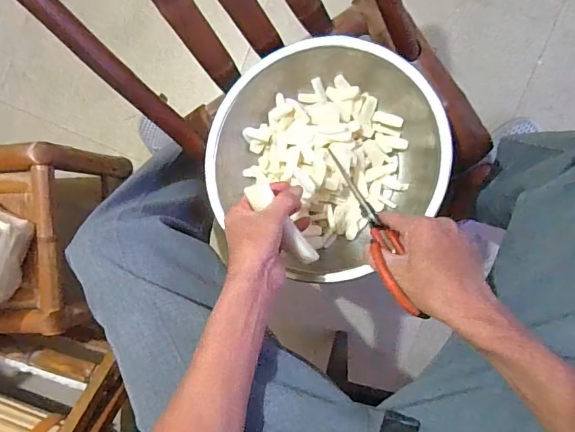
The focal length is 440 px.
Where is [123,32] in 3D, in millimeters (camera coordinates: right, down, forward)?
(-399, -448, 1076)

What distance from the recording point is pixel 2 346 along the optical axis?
35.56 inches

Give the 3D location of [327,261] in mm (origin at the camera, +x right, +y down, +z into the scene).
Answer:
(65, 73, 710)

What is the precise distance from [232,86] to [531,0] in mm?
679

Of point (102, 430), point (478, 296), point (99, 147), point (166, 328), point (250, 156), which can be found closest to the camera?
point (478, 296)

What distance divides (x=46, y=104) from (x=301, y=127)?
31.04 inches

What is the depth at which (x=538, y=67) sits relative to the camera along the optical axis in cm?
90.9

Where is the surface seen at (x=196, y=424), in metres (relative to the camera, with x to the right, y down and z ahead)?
(-0.084, 0.191, 0.404)

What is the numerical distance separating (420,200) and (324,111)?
194mm

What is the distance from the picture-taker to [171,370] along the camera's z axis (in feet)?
1.574

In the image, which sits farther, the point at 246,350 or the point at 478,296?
the point at 246,350

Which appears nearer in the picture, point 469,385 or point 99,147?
point 469,385

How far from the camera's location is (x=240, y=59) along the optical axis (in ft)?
2.159

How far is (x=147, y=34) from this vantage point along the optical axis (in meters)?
1.055

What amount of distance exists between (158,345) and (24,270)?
1.678 feet

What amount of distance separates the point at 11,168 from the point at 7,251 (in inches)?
6.60

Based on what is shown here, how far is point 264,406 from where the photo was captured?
468mm

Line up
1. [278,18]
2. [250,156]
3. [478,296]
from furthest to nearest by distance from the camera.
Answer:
[250,156] > [278,18] > [478,296]

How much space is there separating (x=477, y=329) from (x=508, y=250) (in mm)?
158

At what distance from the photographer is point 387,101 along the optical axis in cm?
67.5

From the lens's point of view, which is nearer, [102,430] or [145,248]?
[145,248]

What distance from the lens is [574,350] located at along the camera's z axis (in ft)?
1.293

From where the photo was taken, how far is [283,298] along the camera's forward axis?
0.967 meters
